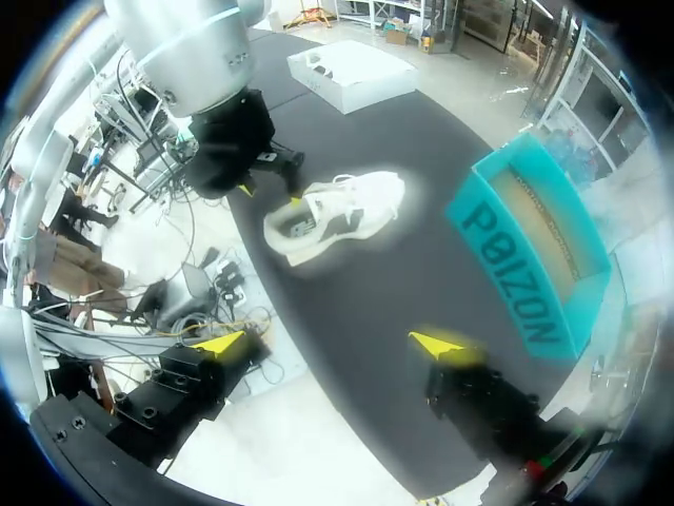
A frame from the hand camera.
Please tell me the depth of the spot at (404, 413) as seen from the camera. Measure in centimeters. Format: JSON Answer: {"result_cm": 33.1}
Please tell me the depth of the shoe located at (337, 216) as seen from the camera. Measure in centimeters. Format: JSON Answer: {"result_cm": 35.9}
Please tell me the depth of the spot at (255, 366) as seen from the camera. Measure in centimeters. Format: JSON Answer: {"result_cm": 100.3}
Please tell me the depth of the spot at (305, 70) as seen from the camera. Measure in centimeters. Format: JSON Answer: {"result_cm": 53.7}
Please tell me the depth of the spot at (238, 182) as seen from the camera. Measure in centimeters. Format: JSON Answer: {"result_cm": 20.9}
